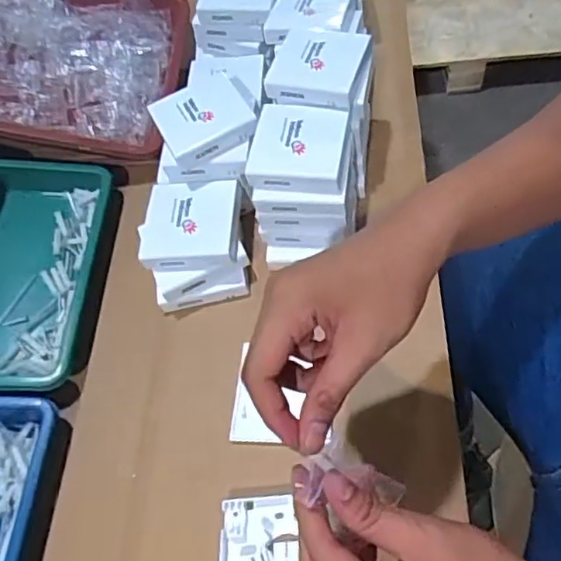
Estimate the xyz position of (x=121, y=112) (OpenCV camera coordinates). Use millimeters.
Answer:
(-185, -201, 683)

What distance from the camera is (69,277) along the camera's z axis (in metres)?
0.609

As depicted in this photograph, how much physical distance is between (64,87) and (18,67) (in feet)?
0.172

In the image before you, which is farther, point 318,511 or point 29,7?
point 29,7

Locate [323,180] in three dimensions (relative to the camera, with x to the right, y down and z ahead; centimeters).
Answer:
(3.9, -9.0, 50.5)

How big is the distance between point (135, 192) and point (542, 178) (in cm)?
43.8

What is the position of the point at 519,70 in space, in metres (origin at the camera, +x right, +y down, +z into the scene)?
(0.671, -0.591, 1.506)

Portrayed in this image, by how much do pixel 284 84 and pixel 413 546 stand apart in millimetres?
387

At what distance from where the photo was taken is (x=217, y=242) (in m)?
0.540

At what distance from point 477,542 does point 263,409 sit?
13.3cm

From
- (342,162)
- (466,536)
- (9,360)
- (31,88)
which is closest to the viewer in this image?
(466,536)

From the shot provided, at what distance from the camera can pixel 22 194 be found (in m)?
0.650

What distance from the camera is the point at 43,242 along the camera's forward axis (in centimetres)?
62.7

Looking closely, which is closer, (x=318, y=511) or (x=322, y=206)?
(x=318, y=511)

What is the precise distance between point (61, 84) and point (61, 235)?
0.593 feet

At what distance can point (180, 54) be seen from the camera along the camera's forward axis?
746 millimetres

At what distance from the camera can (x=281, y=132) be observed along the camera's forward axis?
52.4cm

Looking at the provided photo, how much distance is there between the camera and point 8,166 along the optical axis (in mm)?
628

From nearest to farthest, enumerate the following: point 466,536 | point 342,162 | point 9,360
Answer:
1. point 466,536
2. point 342,162
3. point 9,360

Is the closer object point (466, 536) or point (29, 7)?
point (466, 536)

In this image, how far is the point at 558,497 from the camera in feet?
1.436

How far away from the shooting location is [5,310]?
0.595 metres

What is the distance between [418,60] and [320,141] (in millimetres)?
1094
